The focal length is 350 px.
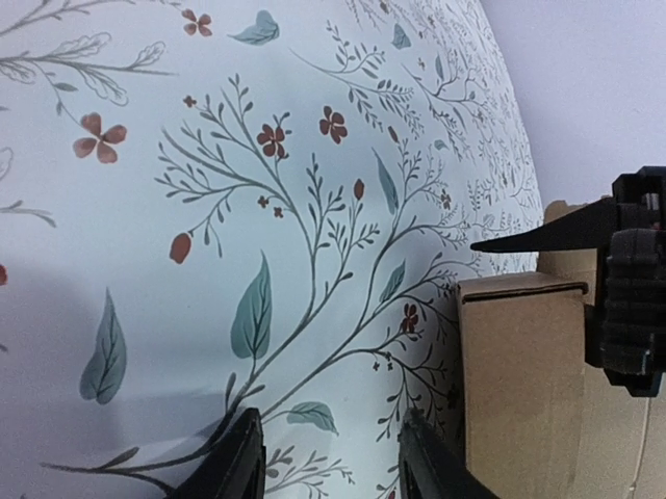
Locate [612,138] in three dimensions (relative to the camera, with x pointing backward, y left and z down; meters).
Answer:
(-0.478, -0.507, -0.189)

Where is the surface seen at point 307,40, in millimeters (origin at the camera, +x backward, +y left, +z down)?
(-138, 10, -89)

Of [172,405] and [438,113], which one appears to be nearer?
[172,405]

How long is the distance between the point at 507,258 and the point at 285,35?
279 millimetres

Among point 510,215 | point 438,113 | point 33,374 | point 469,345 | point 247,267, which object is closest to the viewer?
point 33,374

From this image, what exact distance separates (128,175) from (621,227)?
6.84 inches

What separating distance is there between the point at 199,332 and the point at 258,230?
0.036 meters

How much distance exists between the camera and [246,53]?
0.111 m

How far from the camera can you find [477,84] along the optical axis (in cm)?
33.6

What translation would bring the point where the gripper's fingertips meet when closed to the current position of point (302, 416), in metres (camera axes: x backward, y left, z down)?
(-0.016, 0.010, 0.005)

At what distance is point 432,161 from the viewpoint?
208mm

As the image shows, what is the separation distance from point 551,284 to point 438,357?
0.253 ft

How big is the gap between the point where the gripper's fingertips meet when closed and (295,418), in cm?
1.9

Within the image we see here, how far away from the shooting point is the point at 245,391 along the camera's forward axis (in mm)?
95

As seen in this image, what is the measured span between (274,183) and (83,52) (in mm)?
73

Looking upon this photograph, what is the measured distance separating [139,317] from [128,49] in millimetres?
74

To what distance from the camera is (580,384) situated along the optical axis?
0.121 meters

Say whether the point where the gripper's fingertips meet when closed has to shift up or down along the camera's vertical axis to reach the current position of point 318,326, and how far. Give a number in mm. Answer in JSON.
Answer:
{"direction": "up", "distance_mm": 24}

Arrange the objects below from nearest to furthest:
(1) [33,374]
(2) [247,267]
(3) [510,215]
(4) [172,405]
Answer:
(1) [33,374], (4) [172,405], (2) [247,267], (3) [510,215]

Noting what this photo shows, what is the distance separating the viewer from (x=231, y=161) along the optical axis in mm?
103

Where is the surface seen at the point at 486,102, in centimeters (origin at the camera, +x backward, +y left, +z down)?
(-35.0, -17.5, -15.9)

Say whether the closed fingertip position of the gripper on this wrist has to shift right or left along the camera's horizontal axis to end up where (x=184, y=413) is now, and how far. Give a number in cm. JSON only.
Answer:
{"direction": "left", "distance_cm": 3.9}

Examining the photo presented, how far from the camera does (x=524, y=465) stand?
4.88 inches

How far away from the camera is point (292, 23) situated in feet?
0.433

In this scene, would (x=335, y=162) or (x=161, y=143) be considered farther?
(x=335, y=162)

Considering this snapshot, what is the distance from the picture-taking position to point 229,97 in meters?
0.105
